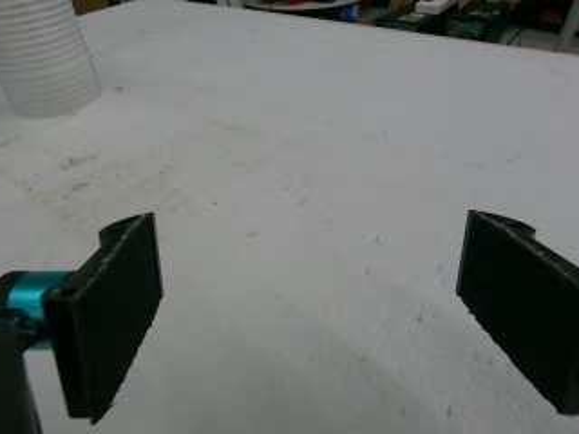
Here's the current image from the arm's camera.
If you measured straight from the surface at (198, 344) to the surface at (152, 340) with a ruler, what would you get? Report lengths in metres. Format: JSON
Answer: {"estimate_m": 0.017}
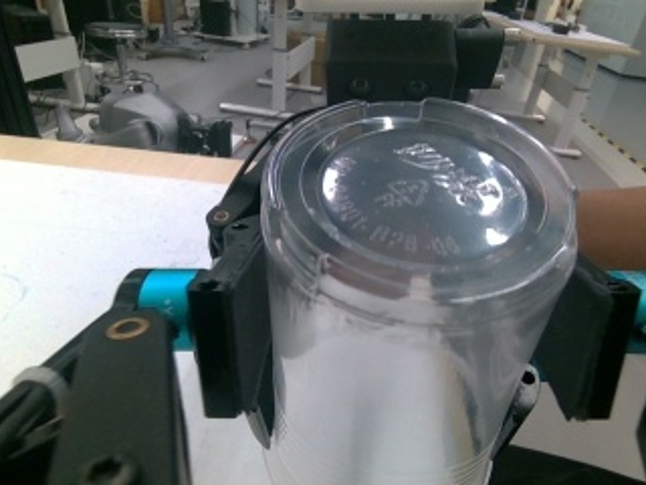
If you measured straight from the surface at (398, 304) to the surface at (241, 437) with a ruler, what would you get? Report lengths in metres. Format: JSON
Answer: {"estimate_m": 0.221}
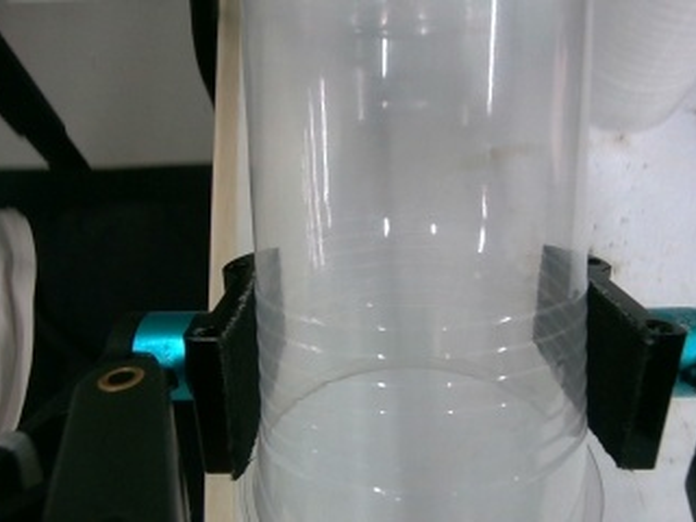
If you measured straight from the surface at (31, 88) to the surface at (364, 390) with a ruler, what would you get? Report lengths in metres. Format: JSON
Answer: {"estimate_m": 0.526}
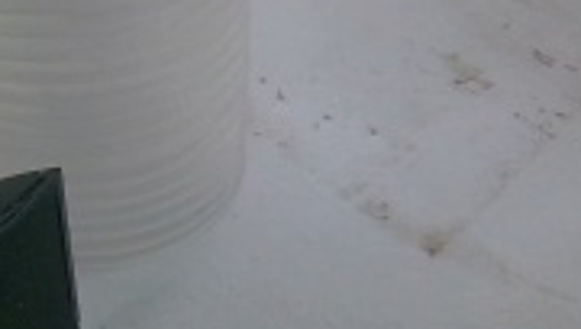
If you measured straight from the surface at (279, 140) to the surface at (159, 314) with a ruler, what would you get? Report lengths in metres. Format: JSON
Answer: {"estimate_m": 0.065}
